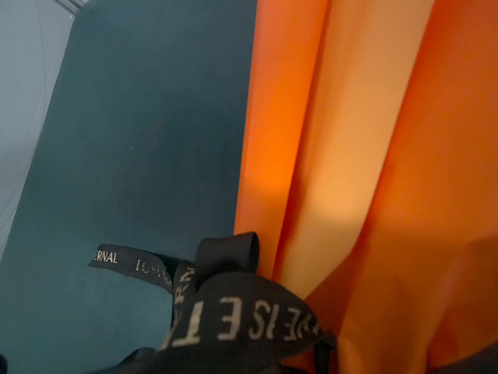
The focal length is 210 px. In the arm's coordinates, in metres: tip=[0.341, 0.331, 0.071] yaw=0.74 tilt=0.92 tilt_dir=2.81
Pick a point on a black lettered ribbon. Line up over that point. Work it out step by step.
Black lettered ribbon: pixel (238, 317)
Where the gripper would land: (277, 285)
Offset right in the picture ≈ 0.023 m, ignoring height (the point only appears left of the landing spot because of the viewpoint)
Offset up in the picture ≈ 0.005 m, ignoring height (the point only appears below the landing spot because of the viewpoint)
Picture right, in the arm's axes = (cos(yaw), sin(yaw)) = (cos(0.74), sin(0.74)) = (0.738, 0.674)
Picture up, in the arm's axes = (-sin(yaw), cos(yaw)) = (-0.674, 0.738)
Move = offset right * picture right + offset up * picture up = 0.023 * (0.738, 0.674) + 0.005 * (-0.674, 0.738) = (0.014, 0.019) m
Target = tip + move = (0.341, 0.331) + (0.014, 0.019) = (0.355, 0.350) m
Length of the move = sqrt(0.014^2 + 0.019^2) = 0.024 m
Lined up already (within 0.02 m)? 0.024 >= 0.02, so no
